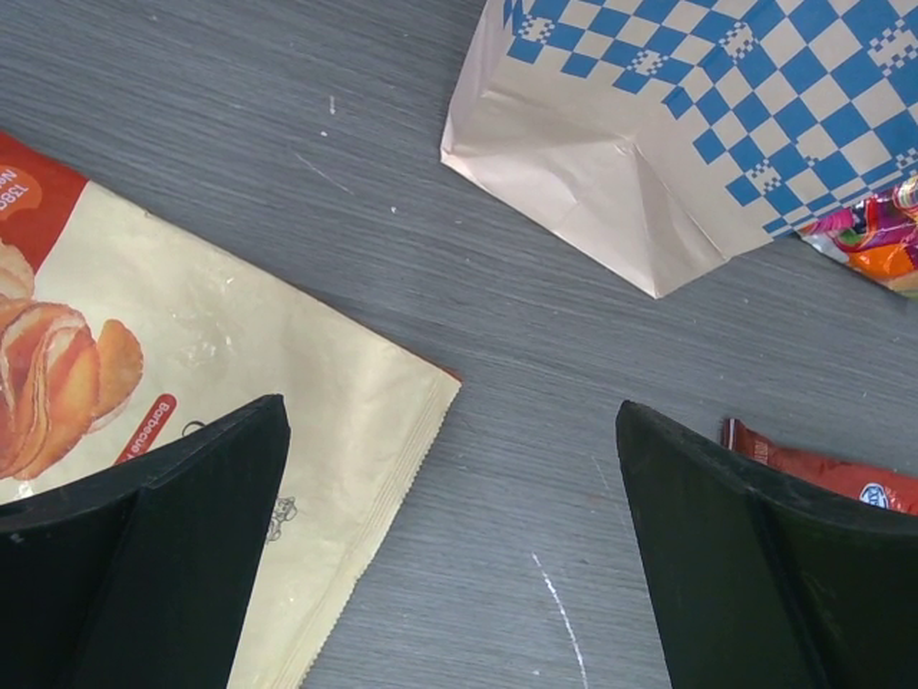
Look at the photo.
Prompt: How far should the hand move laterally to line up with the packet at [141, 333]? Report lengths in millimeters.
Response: Left by 141 mm.

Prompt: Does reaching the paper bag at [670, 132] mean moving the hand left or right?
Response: Right.

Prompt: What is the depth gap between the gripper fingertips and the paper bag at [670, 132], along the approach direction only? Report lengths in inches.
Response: Roughly 5.6 in.

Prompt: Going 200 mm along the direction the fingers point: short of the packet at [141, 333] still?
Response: Nope.

